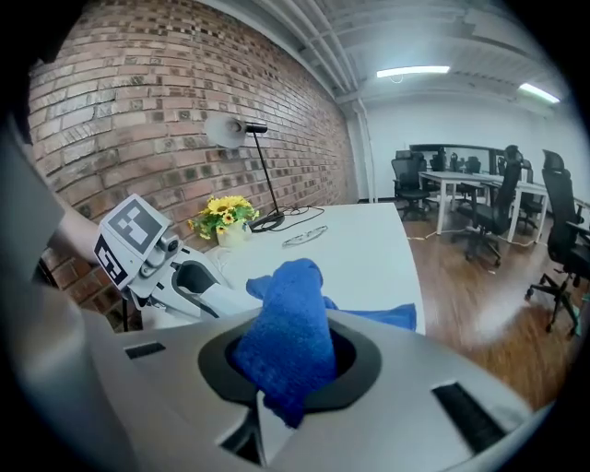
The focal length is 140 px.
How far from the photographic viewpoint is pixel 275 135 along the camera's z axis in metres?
0.771

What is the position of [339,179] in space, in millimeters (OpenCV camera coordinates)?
(692, -830, 1944)

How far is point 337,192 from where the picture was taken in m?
1.846

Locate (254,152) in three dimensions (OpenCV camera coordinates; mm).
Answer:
(-202, -430, 651)

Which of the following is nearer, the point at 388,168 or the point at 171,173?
the point at 171,173

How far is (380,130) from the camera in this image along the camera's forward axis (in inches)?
96.56

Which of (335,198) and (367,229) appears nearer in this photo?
(367,229)

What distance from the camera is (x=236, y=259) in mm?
367

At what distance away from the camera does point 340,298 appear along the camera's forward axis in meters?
0.181

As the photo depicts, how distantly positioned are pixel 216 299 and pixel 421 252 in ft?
6.084

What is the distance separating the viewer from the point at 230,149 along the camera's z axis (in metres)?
0.533

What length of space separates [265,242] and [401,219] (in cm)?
253.9

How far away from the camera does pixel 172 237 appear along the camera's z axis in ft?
0.480

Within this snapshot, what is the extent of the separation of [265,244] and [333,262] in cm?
23.0

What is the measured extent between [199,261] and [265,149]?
2.447ft

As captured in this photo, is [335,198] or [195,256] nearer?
[195,256]

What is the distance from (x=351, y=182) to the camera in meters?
2.714

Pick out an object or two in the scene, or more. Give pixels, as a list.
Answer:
- blue cloth (287,333)
